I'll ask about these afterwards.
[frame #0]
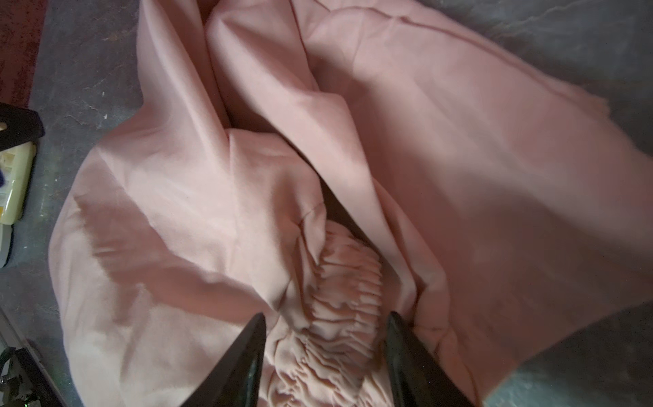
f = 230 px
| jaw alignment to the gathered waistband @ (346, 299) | 1.1cm right, 0.7cm up |
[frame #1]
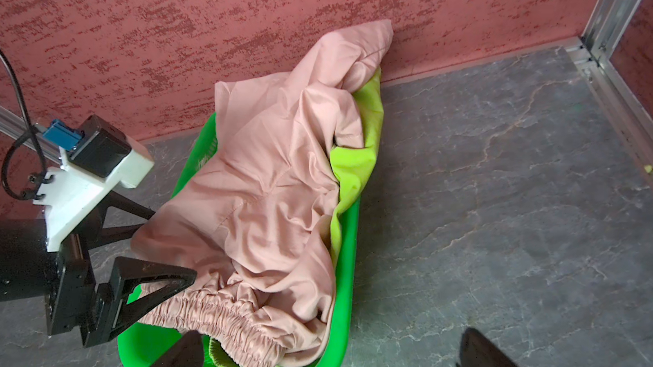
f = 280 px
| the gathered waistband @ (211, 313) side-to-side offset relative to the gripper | 11.2cm left |
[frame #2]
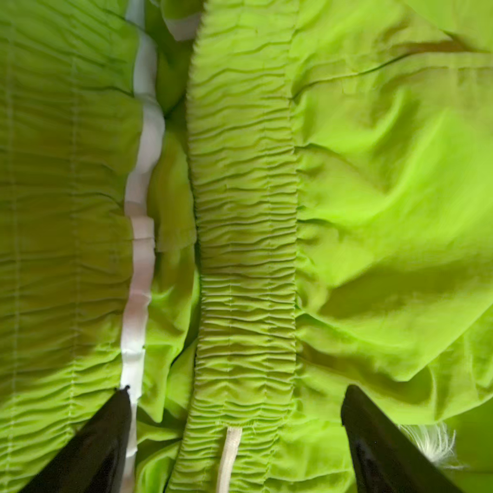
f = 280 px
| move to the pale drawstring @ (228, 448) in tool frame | 0.3cm left, 4.6cm down, 1.3cm forward |
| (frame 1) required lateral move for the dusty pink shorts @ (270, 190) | Left |
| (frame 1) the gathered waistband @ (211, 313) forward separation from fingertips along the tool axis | 13.3cm |
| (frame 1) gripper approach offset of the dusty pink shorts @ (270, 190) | 25.1cm |
